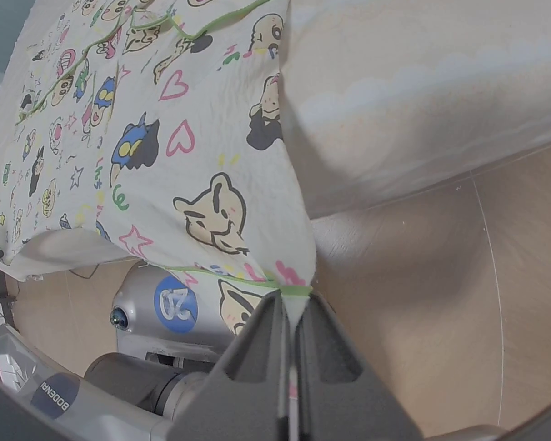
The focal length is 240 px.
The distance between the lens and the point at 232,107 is 4.3 in.
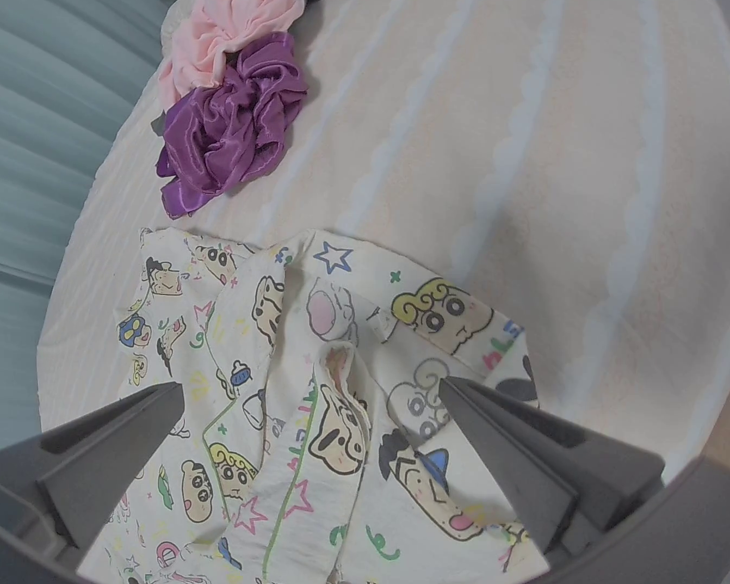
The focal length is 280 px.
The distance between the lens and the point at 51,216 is 30.4 in.
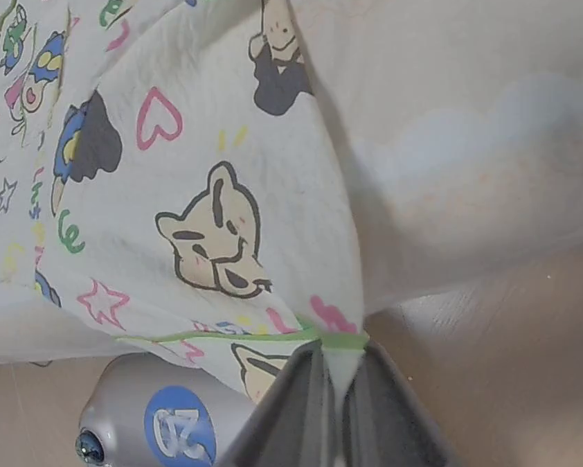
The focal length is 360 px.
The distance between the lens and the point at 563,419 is 15.6 in.
